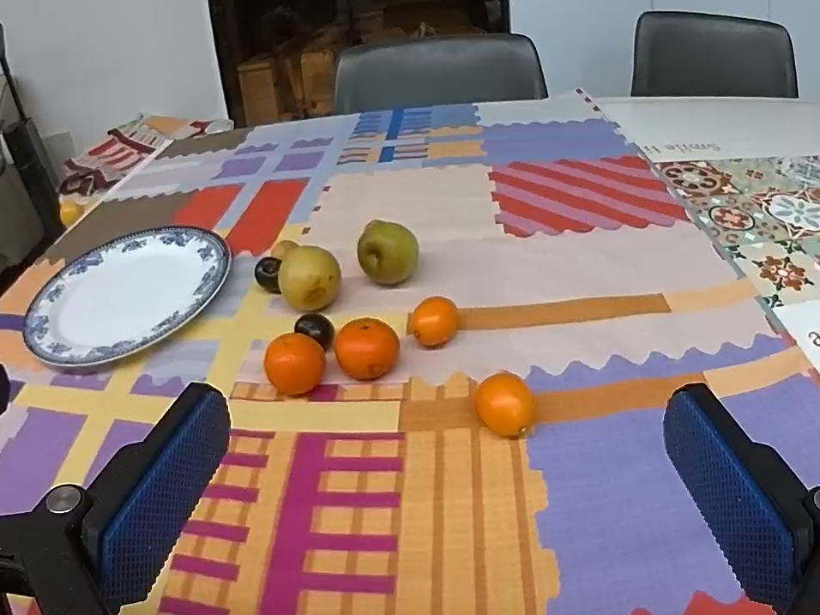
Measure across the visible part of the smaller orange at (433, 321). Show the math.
Physical span ≈ 3.5 cm
Endpoints: (416, 339), (453, 302)
Span in pixels = sqrt((453 - 416)^2 + (339 - 302)^2) = 52 px
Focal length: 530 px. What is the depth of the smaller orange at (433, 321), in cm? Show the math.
Distance from the camera = focal length * physical span / span in pixels = 530 * 3.5 / 52 = 35.7 cm
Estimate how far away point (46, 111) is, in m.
1.70
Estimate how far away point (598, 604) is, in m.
0.19
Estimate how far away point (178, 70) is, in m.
1.69
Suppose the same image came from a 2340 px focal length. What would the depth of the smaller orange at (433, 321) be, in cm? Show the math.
Distance from the camera = focal length * physical span / span in pixels = 2340 * 3.5 / 52 = 157.5 cm
